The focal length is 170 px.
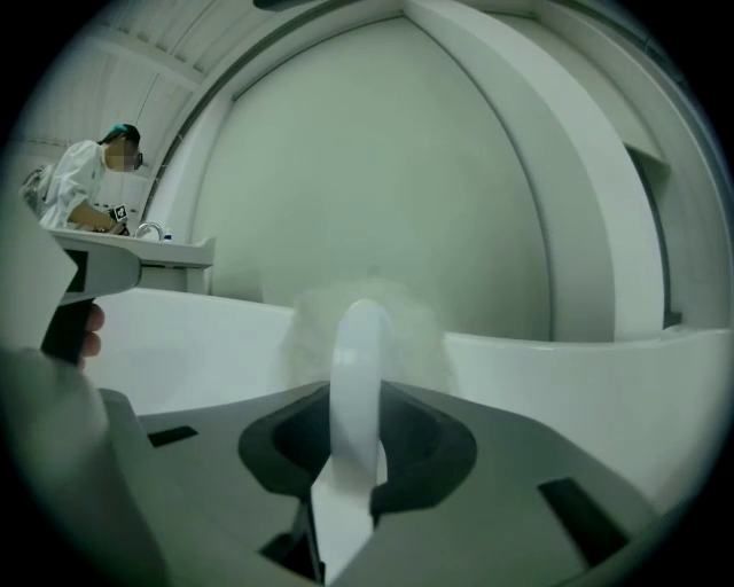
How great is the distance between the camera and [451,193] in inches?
13.93

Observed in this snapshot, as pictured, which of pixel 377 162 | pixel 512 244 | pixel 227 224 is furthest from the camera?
pixel 227 224

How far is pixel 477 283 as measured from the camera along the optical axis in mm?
339

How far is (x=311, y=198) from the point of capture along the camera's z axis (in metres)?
0.474

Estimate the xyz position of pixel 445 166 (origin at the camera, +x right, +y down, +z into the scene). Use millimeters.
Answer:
(207, -328, 355)

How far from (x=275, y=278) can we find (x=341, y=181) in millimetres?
353

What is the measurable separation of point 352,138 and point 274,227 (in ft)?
1.271

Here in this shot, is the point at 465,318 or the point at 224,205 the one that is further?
the point at 224,205

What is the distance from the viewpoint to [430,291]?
1.224 ft

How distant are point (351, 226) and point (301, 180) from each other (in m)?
0.269

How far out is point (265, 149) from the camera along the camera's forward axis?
22.21 inches

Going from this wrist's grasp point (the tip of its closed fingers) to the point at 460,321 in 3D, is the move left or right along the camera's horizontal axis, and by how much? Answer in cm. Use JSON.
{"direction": "right", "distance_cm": 22.0}

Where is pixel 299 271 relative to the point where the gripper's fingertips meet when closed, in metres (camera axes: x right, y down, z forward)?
(-0.179, -0.125, 0.375)

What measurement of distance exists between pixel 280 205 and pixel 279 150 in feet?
0.949

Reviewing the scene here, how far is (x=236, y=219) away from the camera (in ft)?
1.935

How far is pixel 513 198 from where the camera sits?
0.304m

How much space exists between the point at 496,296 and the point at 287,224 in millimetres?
604

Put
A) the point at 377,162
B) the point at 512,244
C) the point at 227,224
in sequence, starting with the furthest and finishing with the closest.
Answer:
1. the point at 227,224
2. the point at 377,162
3. the point at 512,244

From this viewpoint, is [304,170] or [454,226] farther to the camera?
[304,170]

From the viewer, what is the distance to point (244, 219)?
57.0 cm

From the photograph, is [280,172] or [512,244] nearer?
[512,244]

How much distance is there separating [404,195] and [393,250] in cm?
14.6

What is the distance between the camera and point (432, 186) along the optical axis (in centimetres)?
36.7

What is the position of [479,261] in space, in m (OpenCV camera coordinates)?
(0.256, -0.075, 0.337)

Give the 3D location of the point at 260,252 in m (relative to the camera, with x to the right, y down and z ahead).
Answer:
(-0.352, -0.147, 0.530)

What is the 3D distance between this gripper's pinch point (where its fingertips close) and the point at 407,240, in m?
0.355
